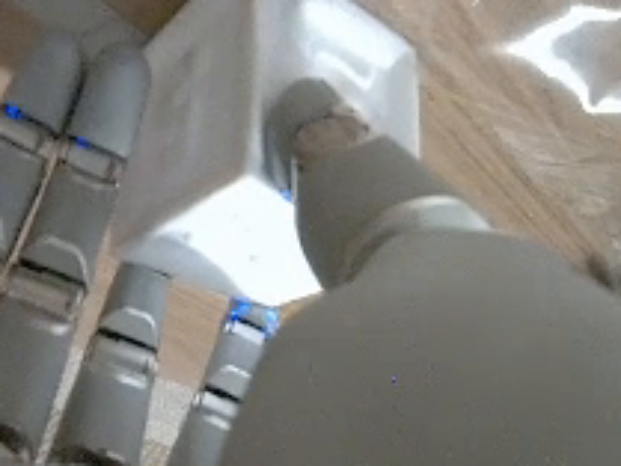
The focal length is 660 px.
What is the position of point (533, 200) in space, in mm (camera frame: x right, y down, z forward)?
(66, -8, 237)

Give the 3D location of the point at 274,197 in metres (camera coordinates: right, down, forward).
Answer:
(-0.007, -0.006, 0.120)

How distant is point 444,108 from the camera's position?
0.193 metres

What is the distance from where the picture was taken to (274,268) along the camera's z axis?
13.9cm

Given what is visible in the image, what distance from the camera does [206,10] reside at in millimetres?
139

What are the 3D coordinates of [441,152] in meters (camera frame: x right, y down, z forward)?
(0.035, -0.021, 0.212)

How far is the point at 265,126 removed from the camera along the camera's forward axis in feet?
0.397

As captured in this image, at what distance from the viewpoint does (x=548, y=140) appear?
0.208 m

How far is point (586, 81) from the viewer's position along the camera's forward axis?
7.30 inches

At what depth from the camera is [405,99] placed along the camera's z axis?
0.158m

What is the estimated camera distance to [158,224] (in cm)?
12.8

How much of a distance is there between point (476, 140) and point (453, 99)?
0.022 meters

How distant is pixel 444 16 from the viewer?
16.3 centimetres

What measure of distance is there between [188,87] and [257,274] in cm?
3.8
